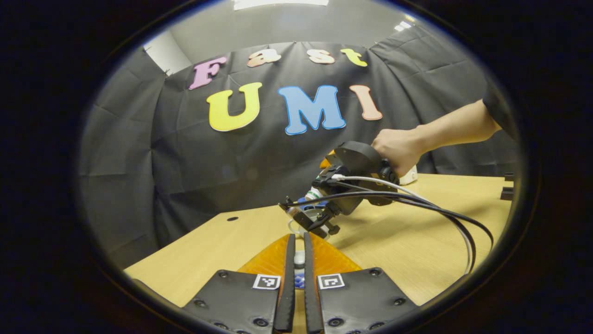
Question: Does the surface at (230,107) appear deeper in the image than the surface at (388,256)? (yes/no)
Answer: yes

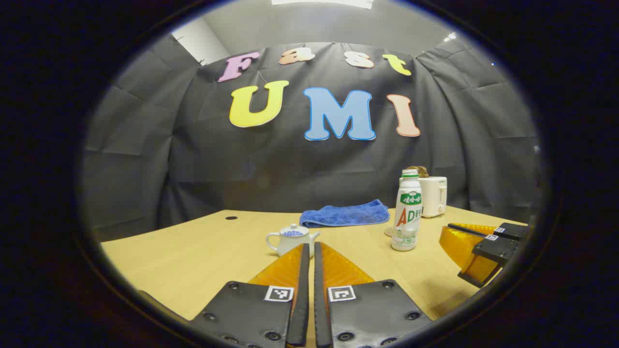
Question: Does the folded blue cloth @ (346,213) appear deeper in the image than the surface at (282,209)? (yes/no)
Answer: no

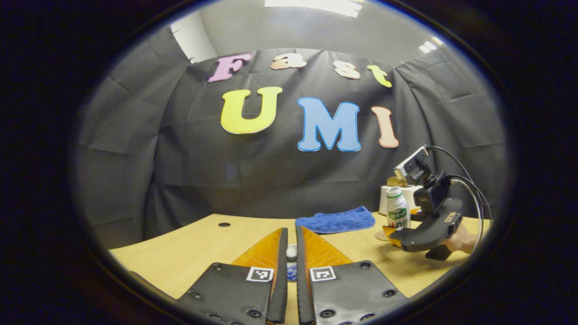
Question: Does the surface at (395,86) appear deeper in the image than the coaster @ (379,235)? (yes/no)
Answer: yes

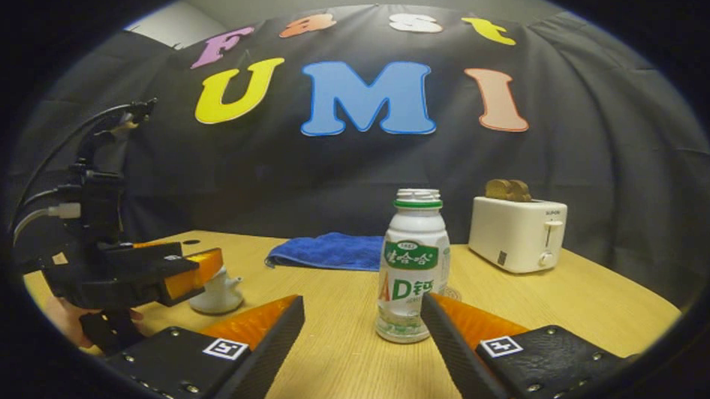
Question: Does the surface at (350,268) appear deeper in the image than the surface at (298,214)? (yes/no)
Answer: no

